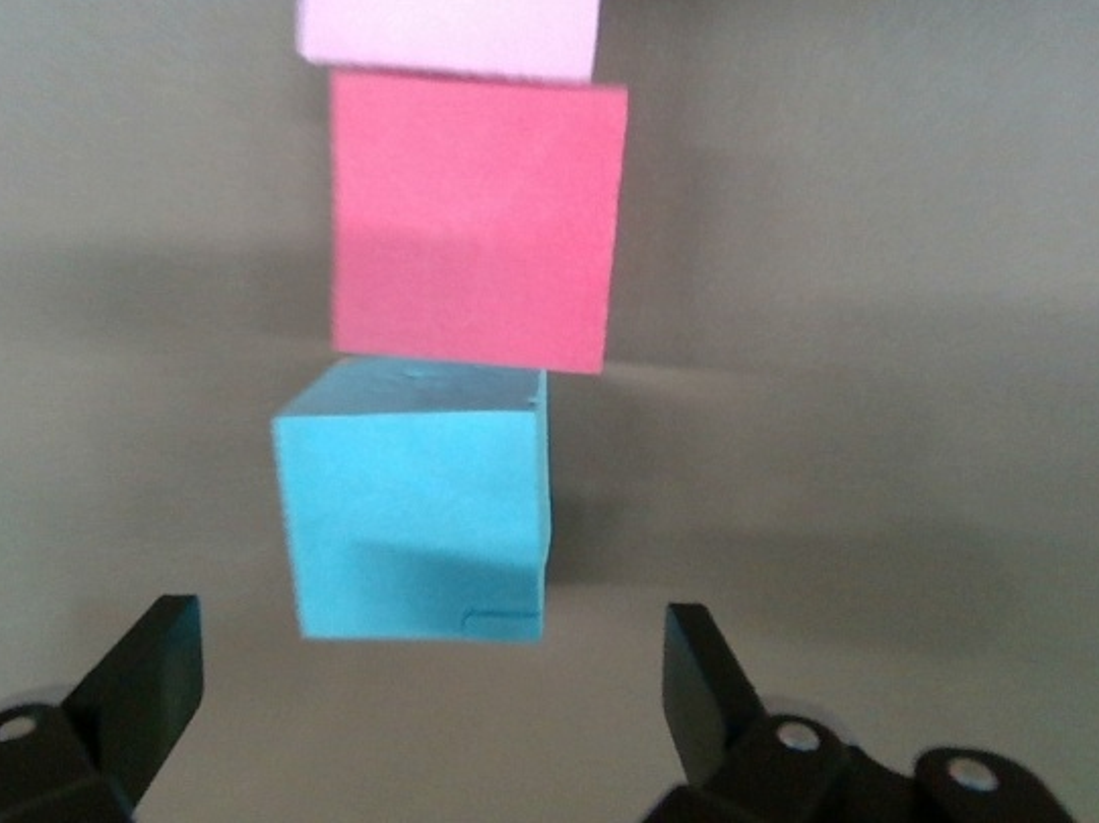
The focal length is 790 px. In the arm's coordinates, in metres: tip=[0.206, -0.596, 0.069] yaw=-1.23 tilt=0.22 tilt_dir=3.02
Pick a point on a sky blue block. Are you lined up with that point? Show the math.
Sky blue block: pixel (411, 462)
Going straight down, the gripper lands at: (444, 602)
Error right in the picture ~ -0.006 m
Error up in the picture ~ 0.034 m
Picture right, in the arm's axes = (cos(yaw), sin(yaw)) = (cos(-1.23), sin(-1.23)) = (0.334, -0.942)
Picture up, in the arm's axes = (-sin(yaw), cos(yaw)) = (0.942, 0.334)
Move = error right * picture right + error up * picture up = -0.006 * (0.334, -0.942) + 0.034 * (0.942, 0.334) = (0.030, 0.017) m
Goal = tip + move = (0.206, -0.596) + (0.030, 0.017) = (0.236, -0.579) m
Distance to move = sqrt(0.030**2 + 0.017**2) = 0.034 m
Lined up (within 0.02 m)? 0.034 >= 0.02, so no
